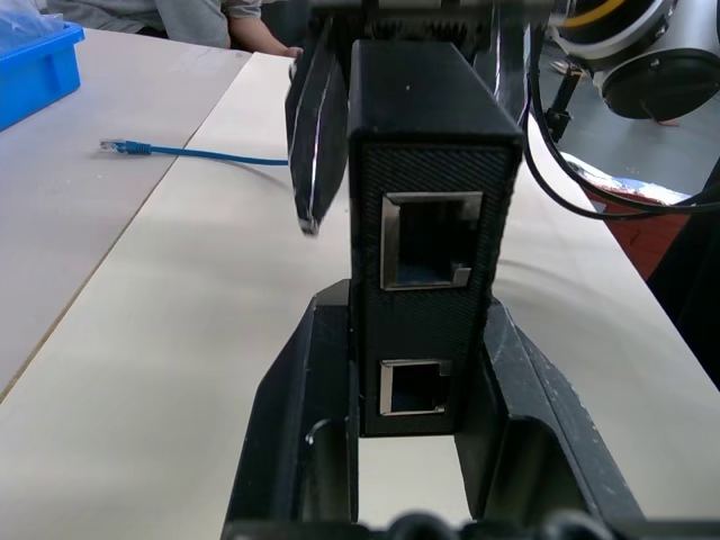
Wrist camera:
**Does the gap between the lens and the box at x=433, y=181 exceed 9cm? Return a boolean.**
false

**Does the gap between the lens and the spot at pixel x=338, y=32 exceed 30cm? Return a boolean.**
false

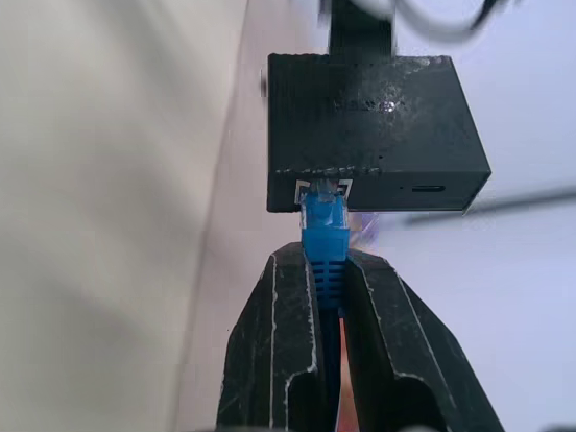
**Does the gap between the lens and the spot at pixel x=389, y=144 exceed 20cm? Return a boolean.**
false

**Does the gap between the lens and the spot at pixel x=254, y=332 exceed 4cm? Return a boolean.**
true

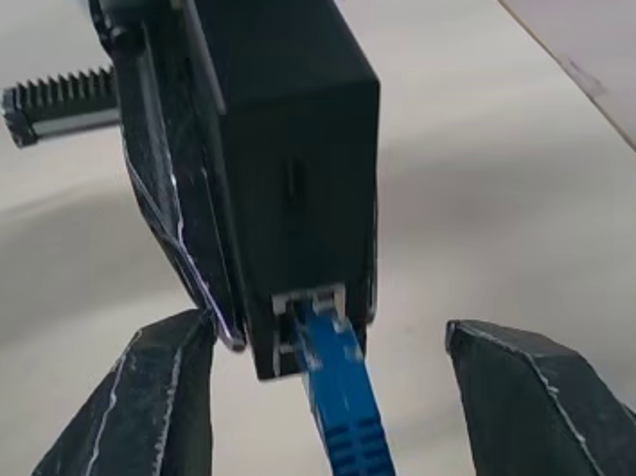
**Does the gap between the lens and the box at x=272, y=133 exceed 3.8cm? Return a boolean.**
true

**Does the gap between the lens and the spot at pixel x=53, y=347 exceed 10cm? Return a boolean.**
true

